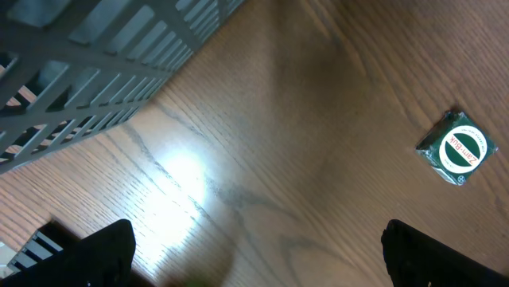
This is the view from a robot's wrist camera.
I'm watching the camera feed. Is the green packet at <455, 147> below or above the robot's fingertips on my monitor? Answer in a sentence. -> The green packet at <455, 147> appears above the robot's fingertips in the shot.
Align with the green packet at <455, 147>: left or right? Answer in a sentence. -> For alignment with the green packet at <455, 147>, the direction of travel is right.
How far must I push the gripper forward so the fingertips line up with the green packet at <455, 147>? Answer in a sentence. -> Along the gripper's pointing direction, the green packet at <455, 147> lies ahead of the fingertips by 19.9 cm.
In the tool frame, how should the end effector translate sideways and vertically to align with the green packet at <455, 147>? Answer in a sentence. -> The sideways and vertical offset from the gripper's axis to the green packet at <455, 147> is 23.4 cm right and 6.3 cm down.
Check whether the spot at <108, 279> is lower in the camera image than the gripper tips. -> Yes.
